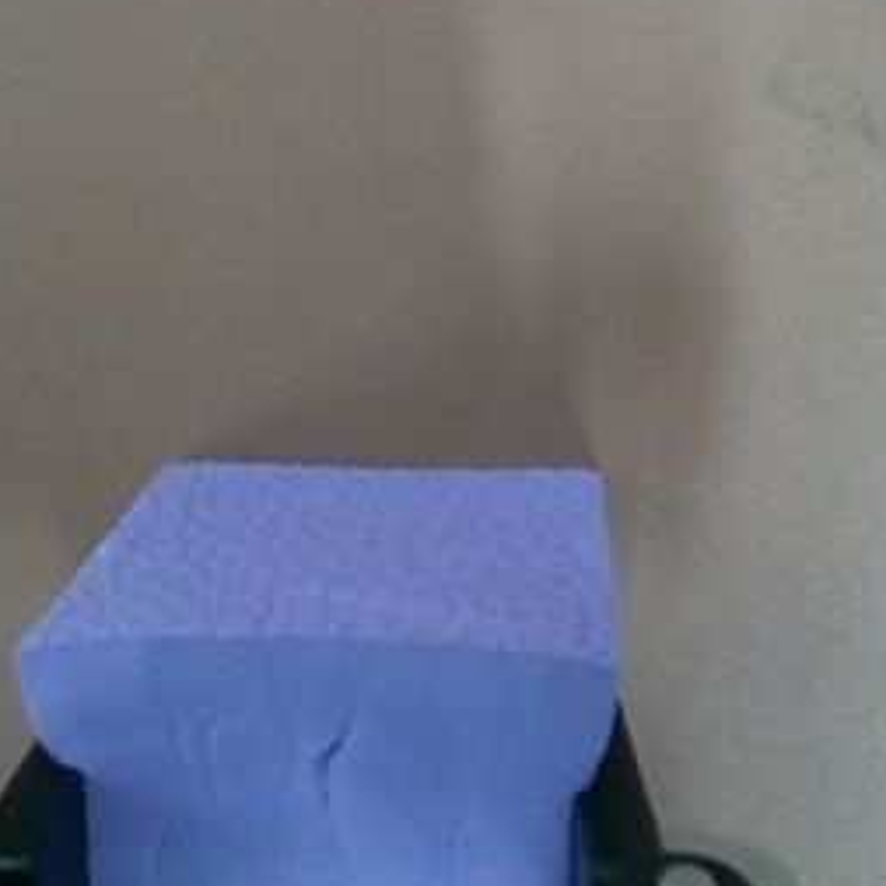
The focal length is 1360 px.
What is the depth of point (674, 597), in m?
0.18
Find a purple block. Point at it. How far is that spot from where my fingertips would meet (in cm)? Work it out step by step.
Where the fingertips would meet: pixel (339, 815), depth ≈ 16.4 cm
Purple block: pixel (323, 688), depth ≈ 13.4 cm
Forward = object depth - fingertip depth = 13.4 - 16.4 = -3.0 cm
Right of the fingertips ≈ 0.0 cm
Down from the fingertips ≈ -2.4 cm
Distance = sqrt(forward^2 + right^2 + down^2) = sqrt((-3.0)^2 + 0.0^2 + (-2.4)^2) = 3.8 cm
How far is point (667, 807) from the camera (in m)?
0.19
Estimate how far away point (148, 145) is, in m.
0.18
